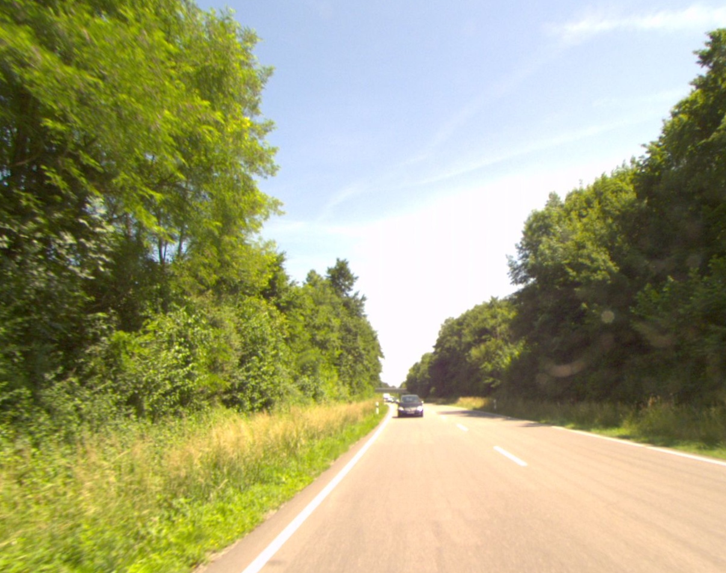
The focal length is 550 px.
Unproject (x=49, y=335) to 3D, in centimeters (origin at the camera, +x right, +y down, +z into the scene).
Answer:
(-522, 91, 992)

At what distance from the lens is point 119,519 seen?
21.9 ft

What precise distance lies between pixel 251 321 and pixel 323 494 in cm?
1222

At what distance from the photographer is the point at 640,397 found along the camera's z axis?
83.7ft

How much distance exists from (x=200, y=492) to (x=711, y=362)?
906 inches

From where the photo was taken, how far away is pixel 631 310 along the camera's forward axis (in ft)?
91.3

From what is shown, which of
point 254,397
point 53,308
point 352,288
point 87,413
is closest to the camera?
point 53,308

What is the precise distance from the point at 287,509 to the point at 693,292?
899 inches

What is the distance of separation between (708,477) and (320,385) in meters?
30.6

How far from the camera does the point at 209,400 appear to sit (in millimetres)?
16271

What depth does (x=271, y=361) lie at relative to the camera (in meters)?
20.8

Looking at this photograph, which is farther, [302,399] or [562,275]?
[562,275]

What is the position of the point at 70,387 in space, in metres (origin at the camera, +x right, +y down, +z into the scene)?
(-4.88, 1.76, 9.68)

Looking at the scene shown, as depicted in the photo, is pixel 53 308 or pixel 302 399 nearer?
pixel 53 308

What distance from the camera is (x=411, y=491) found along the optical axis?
348 inches

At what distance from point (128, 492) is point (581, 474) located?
7.92m

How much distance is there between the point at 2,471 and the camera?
714 centimetres

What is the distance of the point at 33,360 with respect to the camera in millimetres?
9468

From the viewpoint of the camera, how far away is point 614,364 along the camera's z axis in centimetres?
3005

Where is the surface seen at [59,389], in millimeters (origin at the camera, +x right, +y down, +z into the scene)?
(-5476, 1950, 10502)

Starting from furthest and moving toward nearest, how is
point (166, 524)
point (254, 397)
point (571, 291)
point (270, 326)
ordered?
point (571, 291) > point (270, 326) > point (254, 397) > point (166, 524)

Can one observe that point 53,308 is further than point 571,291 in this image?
No

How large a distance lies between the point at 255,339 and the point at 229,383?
6.69 ft
